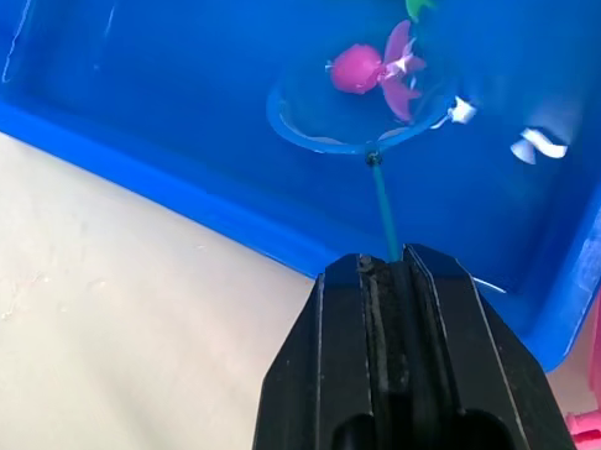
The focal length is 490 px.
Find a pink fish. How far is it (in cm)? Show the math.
Location: (360, 68)
Endpoints: (372, 88), (405, 21)
Size in the image = sqrt((405 - 372)^2 + (88 - 21)^2) = 75 px
True size: about 3.0 cm
Distance from the camera = focal length * true size / size in the image = 490 * 3.0 / 75 = 19.6 cm
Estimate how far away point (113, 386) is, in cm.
25.4
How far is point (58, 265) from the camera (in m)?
0.27
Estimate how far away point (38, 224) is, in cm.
26.9
